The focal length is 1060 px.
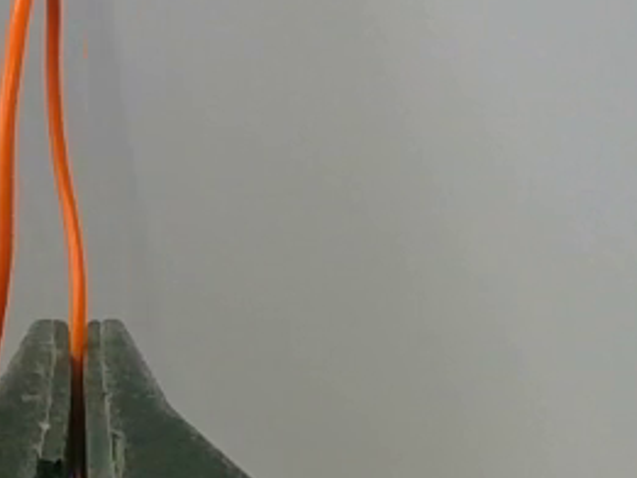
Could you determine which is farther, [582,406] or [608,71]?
[582,406]

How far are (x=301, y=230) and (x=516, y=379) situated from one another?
17.1 cm

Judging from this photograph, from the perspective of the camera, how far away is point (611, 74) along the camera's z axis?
398 millimetres

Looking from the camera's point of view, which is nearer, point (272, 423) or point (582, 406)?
point (582, 406)

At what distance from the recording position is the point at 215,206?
694 mm

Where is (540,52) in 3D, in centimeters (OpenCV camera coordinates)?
(8.0, -7.0, 42.3)

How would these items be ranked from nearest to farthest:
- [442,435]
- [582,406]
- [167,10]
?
1. [582,406]
2. [442,435]
3. [167,10]

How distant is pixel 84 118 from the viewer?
29.92 inches

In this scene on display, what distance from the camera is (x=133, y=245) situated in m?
0.82

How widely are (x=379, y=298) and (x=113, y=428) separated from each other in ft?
1.50

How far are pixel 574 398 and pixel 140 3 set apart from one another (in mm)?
410

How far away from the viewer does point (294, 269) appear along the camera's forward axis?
62.5 centimetres

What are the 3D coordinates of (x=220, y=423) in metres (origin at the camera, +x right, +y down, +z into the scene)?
(-0.074, 0.135, 0.780)

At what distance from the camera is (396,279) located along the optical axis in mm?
537

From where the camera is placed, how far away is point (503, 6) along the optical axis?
0.43 meters

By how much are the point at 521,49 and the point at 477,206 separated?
7.2 centimetres

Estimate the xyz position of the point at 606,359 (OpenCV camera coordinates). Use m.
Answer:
(0.104, 0.045, 0.430)

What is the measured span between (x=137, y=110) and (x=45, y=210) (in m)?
0.10

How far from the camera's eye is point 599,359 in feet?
1.42

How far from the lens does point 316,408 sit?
643mm

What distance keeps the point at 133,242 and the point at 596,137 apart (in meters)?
0.48

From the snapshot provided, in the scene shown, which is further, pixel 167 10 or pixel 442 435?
pixel 167 10

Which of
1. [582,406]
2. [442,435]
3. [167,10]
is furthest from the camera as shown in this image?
[167,10]
